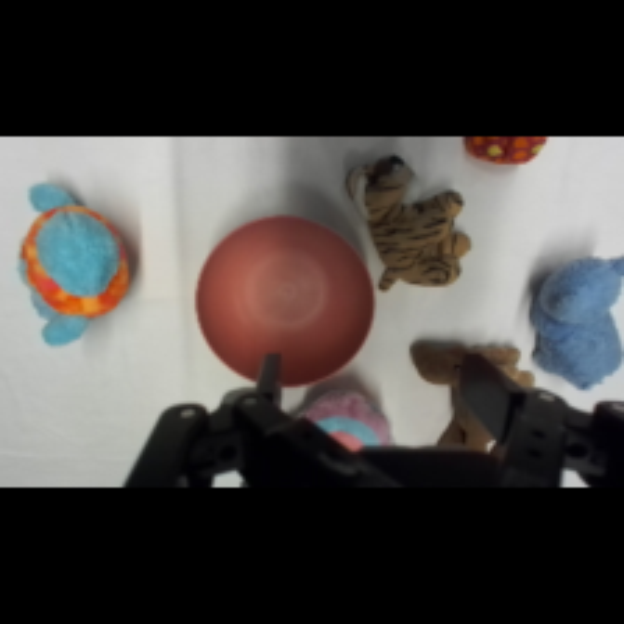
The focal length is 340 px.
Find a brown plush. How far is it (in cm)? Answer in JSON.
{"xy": [435, 366], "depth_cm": 38.7}
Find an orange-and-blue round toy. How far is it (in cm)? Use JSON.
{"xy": [73, 260], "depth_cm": 28.6}
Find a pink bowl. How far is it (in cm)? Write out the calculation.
Pixel: (291, 288)
Edge pixels: (199, 302), (371, 302)
Size in pixels = 371 - 199 = 172 px
Physical size ≈ 17.7 cm
Distance = focal length * physical size / size in pixels = 340 * 17.7 / 172 = 35.0 cm
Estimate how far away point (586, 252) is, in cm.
38.1
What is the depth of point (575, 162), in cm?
34.8
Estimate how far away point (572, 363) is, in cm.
38.6
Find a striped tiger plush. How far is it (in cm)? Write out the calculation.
Pixel: (416, 243)
Edge pixels: (372, 236), (462, 207)
Size in pixels = sqrt((462 - 372)^2 + (236 - 207)^2) = 95 px
Physical size ≈ 8.9 cm
Distance = focal length * physical size / size in pixels = 340 * 8.9 / 95 = 31.9 cm
